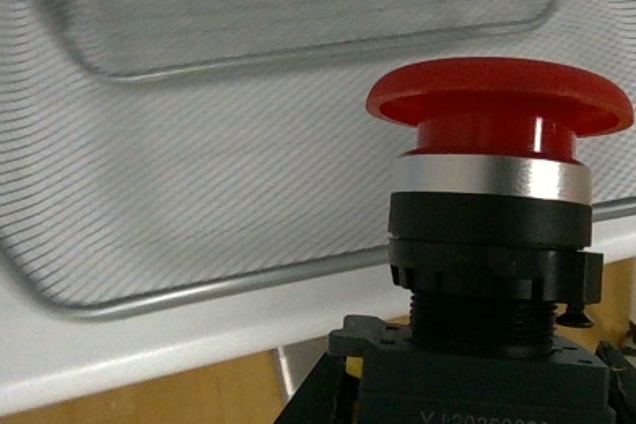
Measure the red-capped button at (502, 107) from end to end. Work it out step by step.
Real span ≈ 3.6 cm
Opposite edges: (368, 99), (633, 116)
Apparent span = √((633 − 368)² + (116 − 99)²) = 266 px
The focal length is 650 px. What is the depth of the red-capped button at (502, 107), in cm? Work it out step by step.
Distance from the camera = focal length × real span / apparent span = 650 × 3.6 / 266 = 8.8 cm
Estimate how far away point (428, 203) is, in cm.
8.4
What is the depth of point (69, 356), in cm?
26.8
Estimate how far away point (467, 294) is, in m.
0.082
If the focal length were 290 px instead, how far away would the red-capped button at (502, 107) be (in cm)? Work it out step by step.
Distance from the camera = focal length × real span / apparent span = 290 × 3.6 / 266 = 3.9 cm
